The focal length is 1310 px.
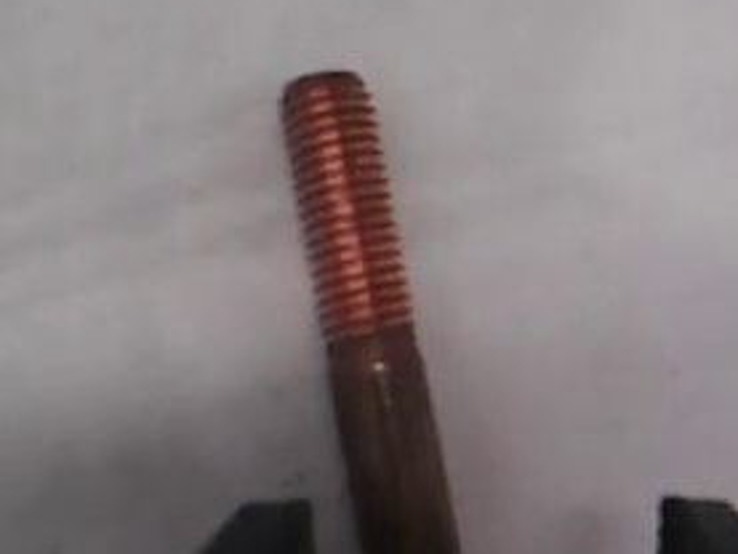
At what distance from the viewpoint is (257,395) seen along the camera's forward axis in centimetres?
13.8

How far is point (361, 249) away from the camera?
13.4cm

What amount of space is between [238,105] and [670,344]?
0.195 ft

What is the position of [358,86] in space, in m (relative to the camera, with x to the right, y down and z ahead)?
(-0.001, -0.020, 0.140)

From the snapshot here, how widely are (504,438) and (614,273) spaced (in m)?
0.024

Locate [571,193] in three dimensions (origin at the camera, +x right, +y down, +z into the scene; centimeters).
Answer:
(2.4, -1.0, 15.4)

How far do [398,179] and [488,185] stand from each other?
11 mm

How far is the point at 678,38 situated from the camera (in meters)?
0.161

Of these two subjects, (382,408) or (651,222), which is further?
(651,222)

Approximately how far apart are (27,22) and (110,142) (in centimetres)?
1.4

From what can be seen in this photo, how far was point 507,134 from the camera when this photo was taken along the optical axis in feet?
0.497

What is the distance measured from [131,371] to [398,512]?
3.0cm

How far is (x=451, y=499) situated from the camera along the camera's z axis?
140 millimetres

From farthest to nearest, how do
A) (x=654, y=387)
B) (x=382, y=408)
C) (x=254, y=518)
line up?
(x=654, y=387)
(x=382, y=408)
(x=254, y=518)

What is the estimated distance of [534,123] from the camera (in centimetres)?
15.3

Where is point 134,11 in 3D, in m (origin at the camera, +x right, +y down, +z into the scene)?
(-0.024, -0.027, 0.137)

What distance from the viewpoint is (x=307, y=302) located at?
141mm

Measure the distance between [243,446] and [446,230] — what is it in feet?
0.108

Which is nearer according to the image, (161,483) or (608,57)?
(161,483)

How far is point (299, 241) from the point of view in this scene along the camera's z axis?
0.463ft

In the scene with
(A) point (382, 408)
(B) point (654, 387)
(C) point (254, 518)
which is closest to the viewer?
(C) point (254, 518)

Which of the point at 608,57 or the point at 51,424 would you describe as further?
the point at 608,57

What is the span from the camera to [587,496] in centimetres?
15.2
